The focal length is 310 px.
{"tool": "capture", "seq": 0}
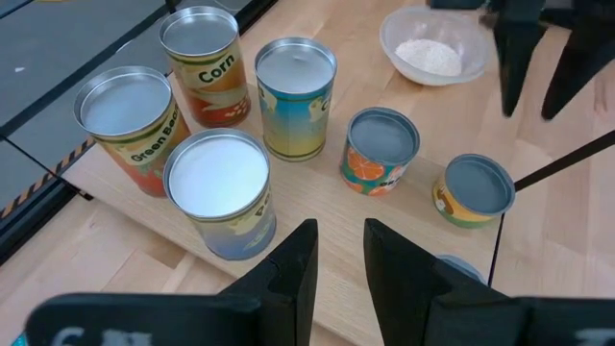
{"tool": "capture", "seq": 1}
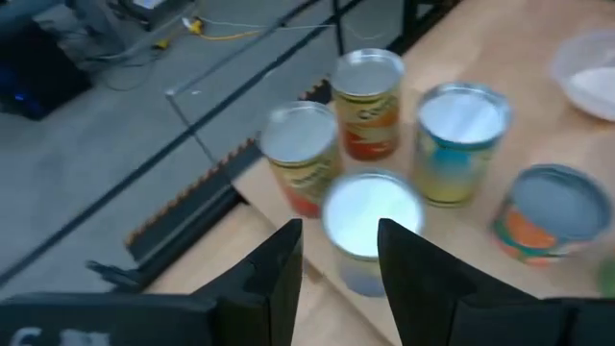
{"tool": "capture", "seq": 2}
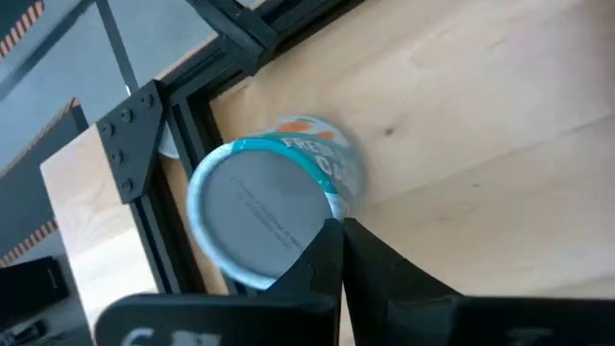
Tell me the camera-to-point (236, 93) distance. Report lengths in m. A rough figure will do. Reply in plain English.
Around 0.20 meters.
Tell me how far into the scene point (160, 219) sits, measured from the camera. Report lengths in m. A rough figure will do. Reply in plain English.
Depth: 0.21 meters.
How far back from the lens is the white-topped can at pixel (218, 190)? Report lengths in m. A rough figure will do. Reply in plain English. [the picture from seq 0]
Close to 0.20 meters.
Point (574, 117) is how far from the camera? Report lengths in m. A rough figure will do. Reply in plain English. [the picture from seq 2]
About 0.13 meters.
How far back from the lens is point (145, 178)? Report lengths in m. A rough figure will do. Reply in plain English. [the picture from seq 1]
1.74 meters, roughly.
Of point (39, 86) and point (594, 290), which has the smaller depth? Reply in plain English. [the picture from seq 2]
It's point (594, 290).
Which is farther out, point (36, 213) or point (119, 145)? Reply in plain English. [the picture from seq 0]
Point (36, 213) is further away.
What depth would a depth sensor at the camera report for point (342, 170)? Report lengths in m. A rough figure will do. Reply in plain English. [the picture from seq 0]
Roughly 0.32 meters from the viewpoint.
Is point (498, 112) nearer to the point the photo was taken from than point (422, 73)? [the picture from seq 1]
yes
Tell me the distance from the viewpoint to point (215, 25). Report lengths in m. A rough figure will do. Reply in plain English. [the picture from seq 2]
Estimated at 0.16 meters.
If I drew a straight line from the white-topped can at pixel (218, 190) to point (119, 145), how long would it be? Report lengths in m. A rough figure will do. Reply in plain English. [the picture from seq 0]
Around 0.09 meters.
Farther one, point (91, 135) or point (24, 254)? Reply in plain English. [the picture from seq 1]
Farther: point (91, 135)
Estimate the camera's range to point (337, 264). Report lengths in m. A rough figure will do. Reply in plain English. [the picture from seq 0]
Roughly 0.28 meters.
